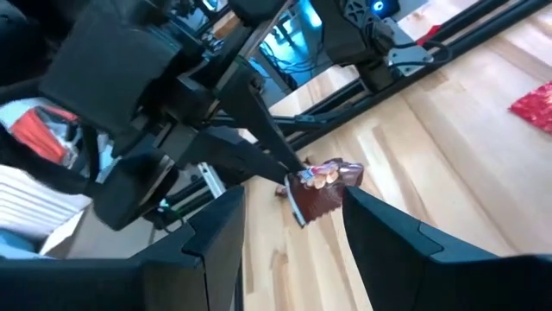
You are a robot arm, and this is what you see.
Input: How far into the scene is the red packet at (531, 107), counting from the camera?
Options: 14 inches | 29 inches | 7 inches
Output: 14 inches
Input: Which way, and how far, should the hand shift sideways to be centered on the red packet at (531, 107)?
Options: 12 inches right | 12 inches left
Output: 12 inches right
